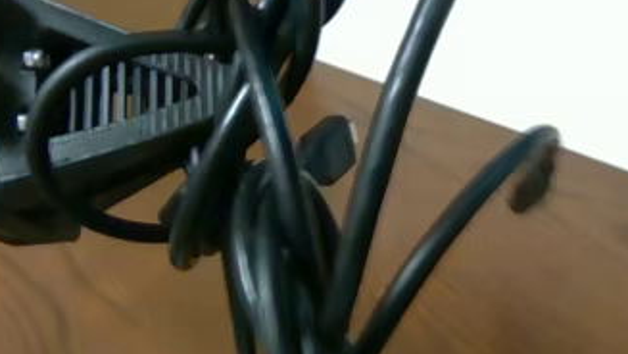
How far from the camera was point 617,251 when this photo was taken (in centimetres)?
60.0

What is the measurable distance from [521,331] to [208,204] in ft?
1.48

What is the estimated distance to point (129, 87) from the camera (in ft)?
0.69

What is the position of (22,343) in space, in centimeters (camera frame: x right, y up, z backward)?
(-30.3, -17.6, -69.0)

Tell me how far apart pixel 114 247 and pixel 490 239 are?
0.46 m

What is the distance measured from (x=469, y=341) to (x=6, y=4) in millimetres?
460

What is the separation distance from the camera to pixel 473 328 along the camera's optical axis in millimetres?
560

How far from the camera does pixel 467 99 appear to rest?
89.1cm

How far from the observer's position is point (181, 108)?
8.07 inches

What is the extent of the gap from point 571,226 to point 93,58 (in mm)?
575

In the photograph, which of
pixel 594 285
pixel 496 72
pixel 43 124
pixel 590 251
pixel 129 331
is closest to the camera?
pixel 43 124

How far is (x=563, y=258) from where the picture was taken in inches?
23.92

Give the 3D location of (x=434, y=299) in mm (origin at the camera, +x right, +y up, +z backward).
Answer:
(120, -121, -603)

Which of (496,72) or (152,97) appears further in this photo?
(496,72)

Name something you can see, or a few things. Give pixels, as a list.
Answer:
- cables (298, 252)

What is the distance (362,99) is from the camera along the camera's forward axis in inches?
39.97

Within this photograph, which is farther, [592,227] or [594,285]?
[592,227]

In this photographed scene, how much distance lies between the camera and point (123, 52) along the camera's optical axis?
20.3cm
